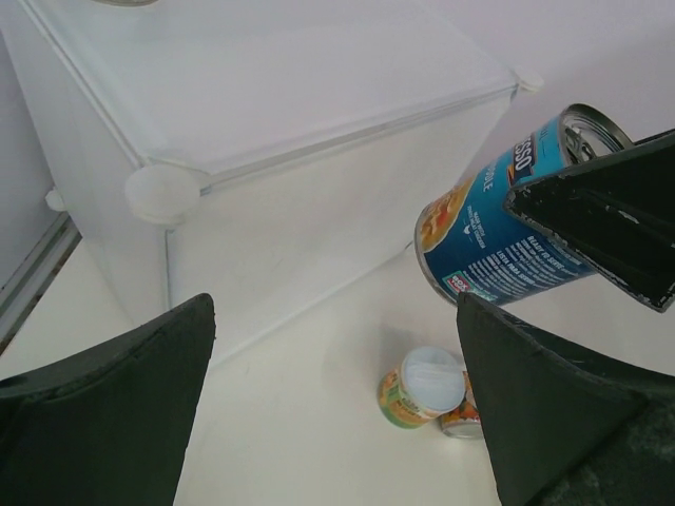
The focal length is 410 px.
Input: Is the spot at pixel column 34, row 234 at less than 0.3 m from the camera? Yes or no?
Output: No
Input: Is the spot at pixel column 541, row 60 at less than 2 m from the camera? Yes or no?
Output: Yes
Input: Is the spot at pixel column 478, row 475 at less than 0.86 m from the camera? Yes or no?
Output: Yes
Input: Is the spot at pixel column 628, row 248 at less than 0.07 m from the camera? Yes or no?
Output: No
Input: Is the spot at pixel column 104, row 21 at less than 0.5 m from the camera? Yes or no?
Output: Yes
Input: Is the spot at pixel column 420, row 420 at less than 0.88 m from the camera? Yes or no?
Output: Yes
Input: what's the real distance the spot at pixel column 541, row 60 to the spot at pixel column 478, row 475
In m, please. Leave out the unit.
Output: 0.601
